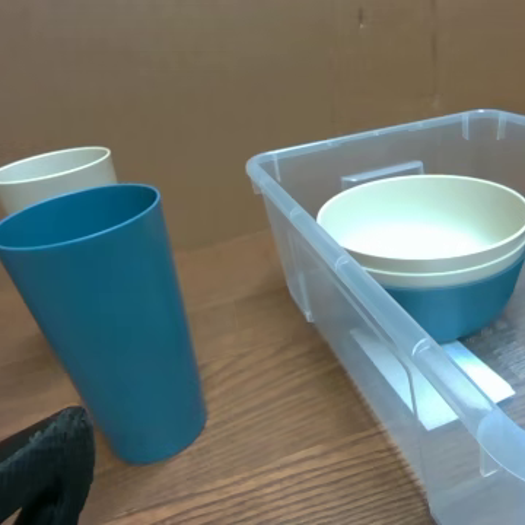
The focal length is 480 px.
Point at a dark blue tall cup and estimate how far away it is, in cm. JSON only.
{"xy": [82, 247], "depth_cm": 22.9}
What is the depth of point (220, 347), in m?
0.416
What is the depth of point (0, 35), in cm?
44.9
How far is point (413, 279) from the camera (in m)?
0.321
